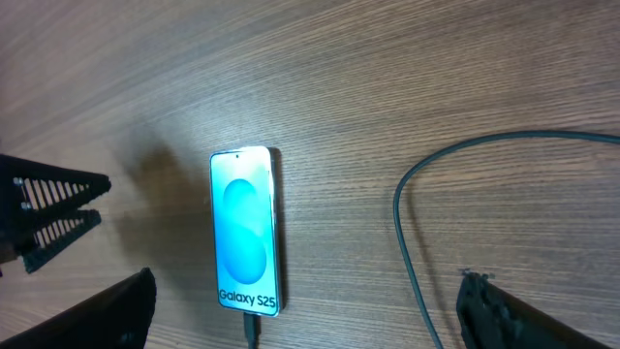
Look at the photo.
**Question:** How much left-right adjustment before the fingers are lined up with the phone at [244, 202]? (in cm) Round it. Answer in a sentence.
**Answer:** The lateral move that lines the hand up with the phone is 6 cm to the left.

**Question:** how far do the fingers have to go forward to get to the phone
(in cm) Round it. Answer in a sentence.
**Answer:** To be level with the phone, the gripper must still advance 17 cm.

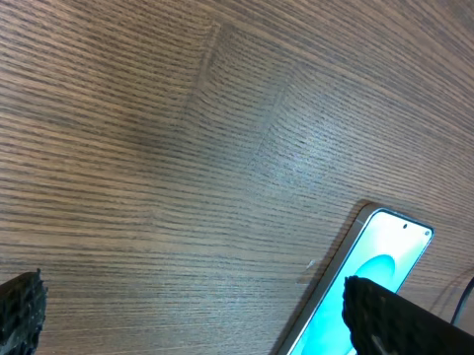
**Question:** How much left-right adjustment before the fingers are lined up with the phone? (in cm) Round it. Answer in a sentence.
**Answer:** The lateral move that lines the hand up with the phone is 11 cm to the right.

**Question:** how far do the fingers have to go forward to get to the phone
(in cm) Round it. Answer in a sentence.
**Answer:** To be level with the phone, the gripper must still advance 8 cm.

